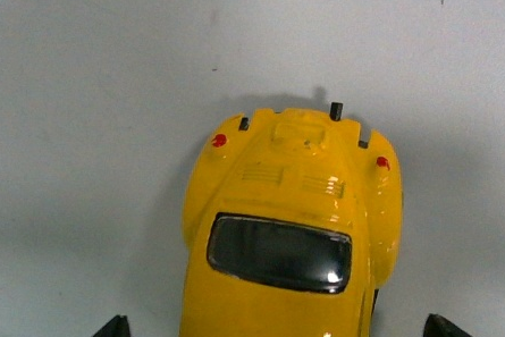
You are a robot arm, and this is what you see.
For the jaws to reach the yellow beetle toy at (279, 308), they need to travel 0.0 centimeters to the right, 1.7 centimeters up and 1.6 centimeters back.
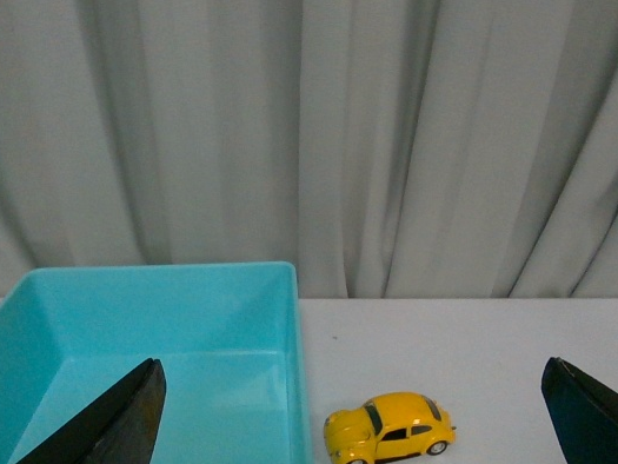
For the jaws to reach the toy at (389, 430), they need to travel 5.6 centimeters to the right, 22.1 centimeters down and 17.0 centimeters forward.
